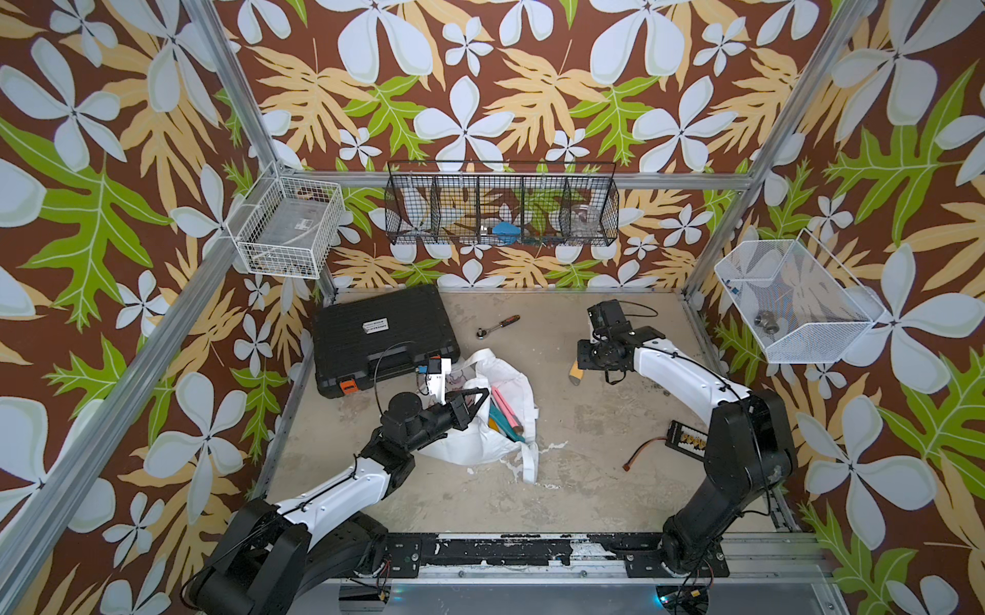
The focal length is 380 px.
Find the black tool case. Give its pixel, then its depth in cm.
(361, 341), 102.2 cm
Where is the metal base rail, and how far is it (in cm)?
(436, 555), 76.5 cm
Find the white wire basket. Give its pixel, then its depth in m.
(288, 225), 0.865 m
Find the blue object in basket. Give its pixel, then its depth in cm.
(508, 232), 96.1 cm
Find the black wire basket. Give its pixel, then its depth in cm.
(437, 211), 100.5 cm
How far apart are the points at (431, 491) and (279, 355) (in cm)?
53.0
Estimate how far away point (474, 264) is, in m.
1.192
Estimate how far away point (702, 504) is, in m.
0.586
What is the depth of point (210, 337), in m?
0.728
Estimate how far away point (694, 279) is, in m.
1.217
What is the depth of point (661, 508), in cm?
82.4
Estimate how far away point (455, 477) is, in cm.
86.0
